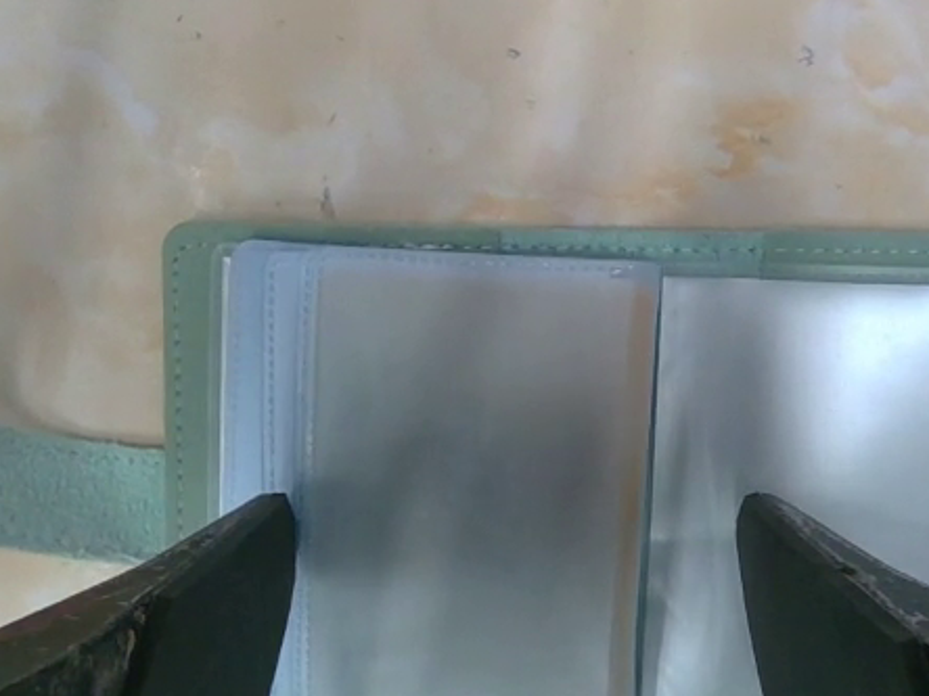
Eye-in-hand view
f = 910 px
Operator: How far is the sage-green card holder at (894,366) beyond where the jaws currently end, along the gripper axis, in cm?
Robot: 1.8 centimeters
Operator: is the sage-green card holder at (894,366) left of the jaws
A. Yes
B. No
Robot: B. No
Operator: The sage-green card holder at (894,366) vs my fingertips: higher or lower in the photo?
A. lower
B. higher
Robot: B. higher
